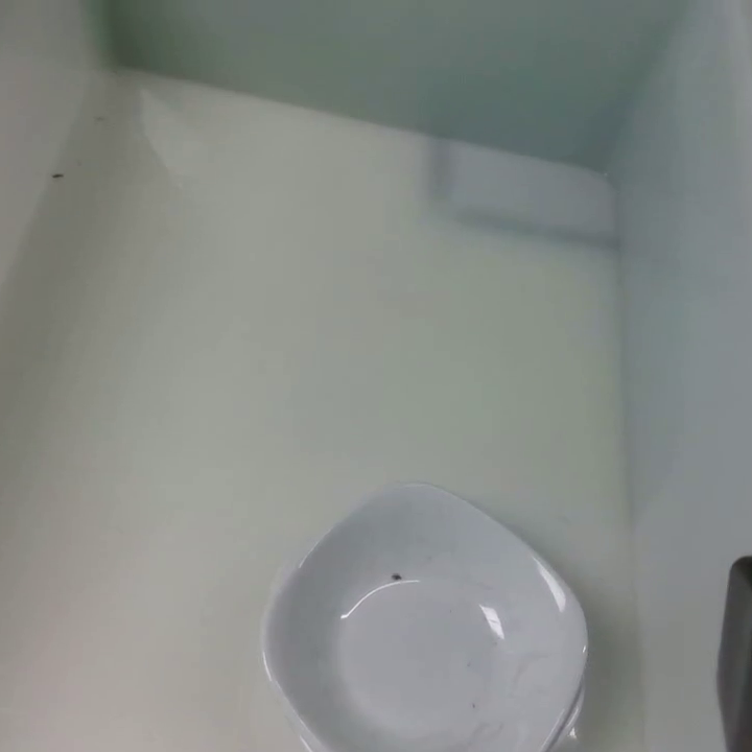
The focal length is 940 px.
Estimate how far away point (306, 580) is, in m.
0.428
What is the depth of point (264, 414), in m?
0.471
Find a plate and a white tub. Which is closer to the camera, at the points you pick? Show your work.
Plate: pixel (426, 625), depth: about 43.1 cm
White tub: pixel (147, 322), depth: about 48.6 cm
Comparison: 43.1 < 48.6
Answer: plate
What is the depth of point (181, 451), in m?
0.451
